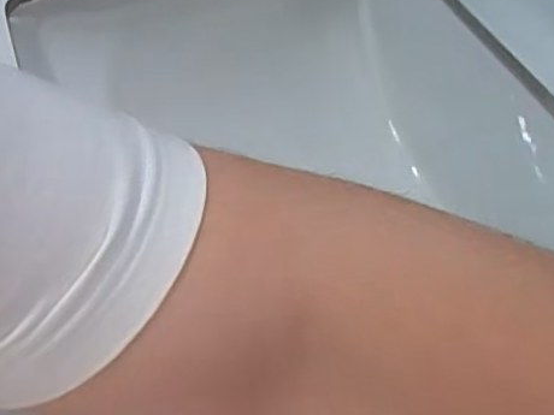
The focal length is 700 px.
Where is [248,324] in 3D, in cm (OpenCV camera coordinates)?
(-0.8, 3.3, 20.9)

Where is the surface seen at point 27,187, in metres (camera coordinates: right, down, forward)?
(-0.069, -0.006, 0.192)

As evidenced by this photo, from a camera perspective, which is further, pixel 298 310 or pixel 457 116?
pixel 457 116

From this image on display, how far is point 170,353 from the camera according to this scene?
209mm

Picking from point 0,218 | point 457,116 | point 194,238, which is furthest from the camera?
point 457,116

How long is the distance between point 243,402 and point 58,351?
5.7 cm

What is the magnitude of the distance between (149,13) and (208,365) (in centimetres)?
39.1

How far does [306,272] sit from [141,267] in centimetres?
4.9

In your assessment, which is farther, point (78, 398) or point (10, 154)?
point (78, 398)

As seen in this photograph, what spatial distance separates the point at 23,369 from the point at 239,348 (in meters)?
0.060

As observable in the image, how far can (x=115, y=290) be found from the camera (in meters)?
0.200

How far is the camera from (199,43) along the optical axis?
22.05 inches

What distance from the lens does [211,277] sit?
0.680 ft

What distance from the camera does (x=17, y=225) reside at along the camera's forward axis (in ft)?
0.621

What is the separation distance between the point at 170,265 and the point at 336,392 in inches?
2.49

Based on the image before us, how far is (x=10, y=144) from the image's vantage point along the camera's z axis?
194 millimetres

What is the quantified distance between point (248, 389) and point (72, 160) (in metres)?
0.085

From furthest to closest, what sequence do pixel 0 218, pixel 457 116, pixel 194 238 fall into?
1. pixel 457 116
2. pixel 194 238
3. pixel 0 218

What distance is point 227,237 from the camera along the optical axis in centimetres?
21.2

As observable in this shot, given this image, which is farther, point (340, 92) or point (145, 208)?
point (340, 92)

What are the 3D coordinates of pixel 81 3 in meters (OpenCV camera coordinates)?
(-0.150, -0.155, 0.513)

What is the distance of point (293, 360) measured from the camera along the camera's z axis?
214 millimetres

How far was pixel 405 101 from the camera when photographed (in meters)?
0.589
